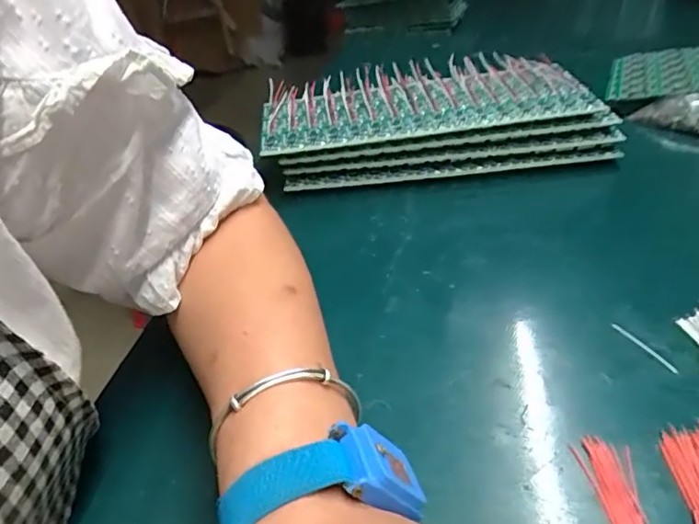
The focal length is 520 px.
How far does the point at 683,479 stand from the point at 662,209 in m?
0.386

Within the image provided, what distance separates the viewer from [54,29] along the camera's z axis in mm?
188

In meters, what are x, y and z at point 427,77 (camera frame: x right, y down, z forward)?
(0.085, -0.202, 0.571)

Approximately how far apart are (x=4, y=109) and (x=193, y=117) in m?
0.094

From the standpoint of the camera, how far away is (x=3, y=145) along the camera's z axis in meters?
0.188

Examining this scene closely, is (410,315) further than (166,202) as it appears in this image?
Yes

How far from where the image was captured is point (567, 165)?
505 millimetres

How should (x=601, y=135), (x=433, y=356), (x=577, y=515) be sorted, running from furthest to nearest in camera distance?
(x=601, y=135) → (x=433, y=356) → (x=577, y=515)

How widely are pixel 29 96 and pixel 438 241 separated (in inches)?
11.93

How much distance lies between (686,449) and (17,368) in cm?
28.3

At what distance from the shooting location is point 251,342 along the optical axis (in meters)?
0.230

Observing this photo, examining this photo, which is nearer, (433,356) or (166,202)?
(166,202)

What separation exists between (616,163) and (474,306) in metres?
0.258

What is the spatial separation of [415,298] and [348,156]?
0.184 meters

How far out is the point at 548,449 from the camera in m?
0.252

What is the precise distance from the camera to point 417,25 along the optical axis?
117.5 cm

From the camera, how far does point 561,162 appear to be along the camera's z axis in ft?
1.653

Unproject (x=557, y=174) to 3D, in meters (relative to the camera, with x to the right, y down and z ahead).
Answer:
(0.203, -0.086, 0.507)

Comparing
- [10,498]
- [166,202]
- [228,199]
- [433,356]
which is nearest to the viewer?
[10,498]

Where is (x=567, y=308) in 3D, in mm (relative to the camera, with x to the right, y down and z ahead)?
(144, 31, 343)

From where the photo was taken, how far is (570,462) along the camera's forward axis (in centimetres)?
24.6

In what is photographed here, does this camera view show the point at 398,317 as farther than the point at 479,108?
No

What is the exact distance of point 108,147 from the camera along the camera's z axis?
0.213 metres
